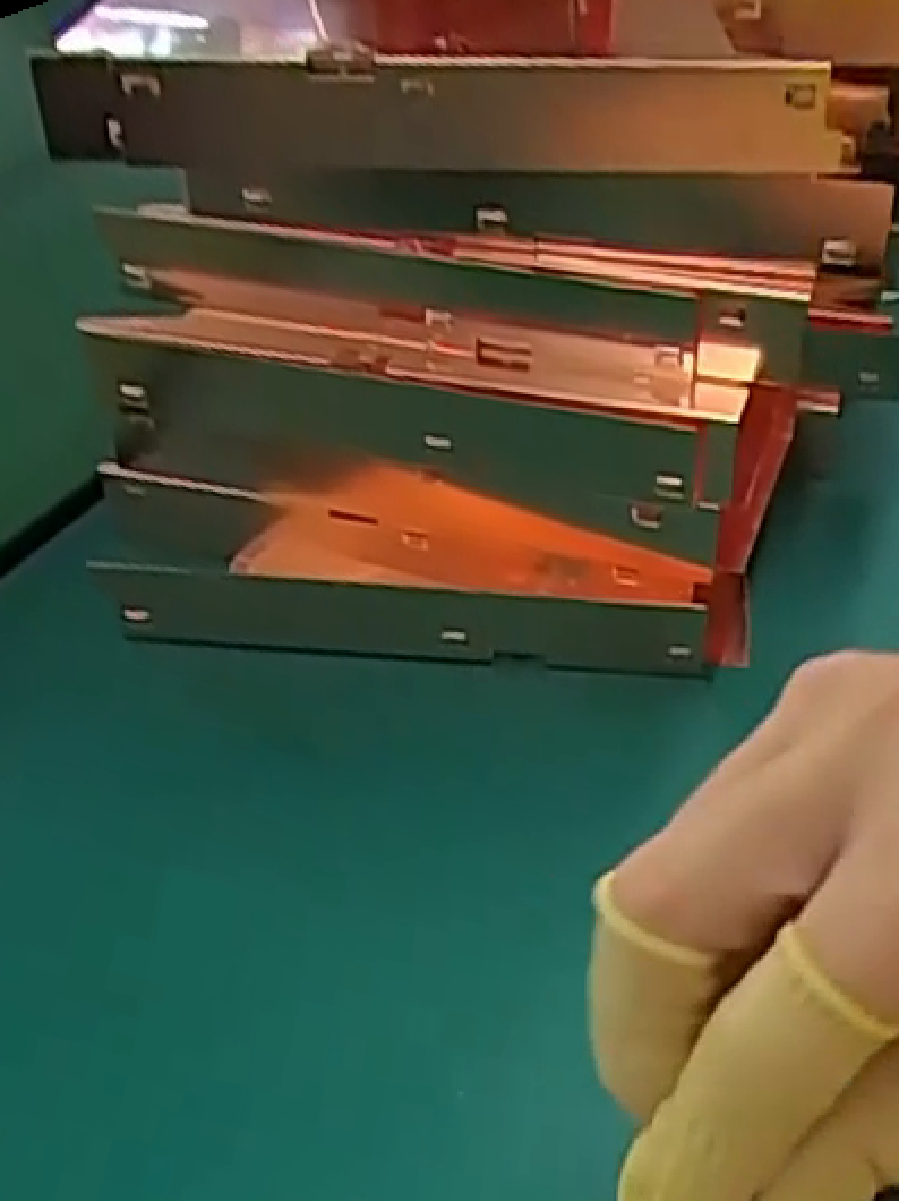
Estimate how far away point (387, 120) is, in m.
0.290
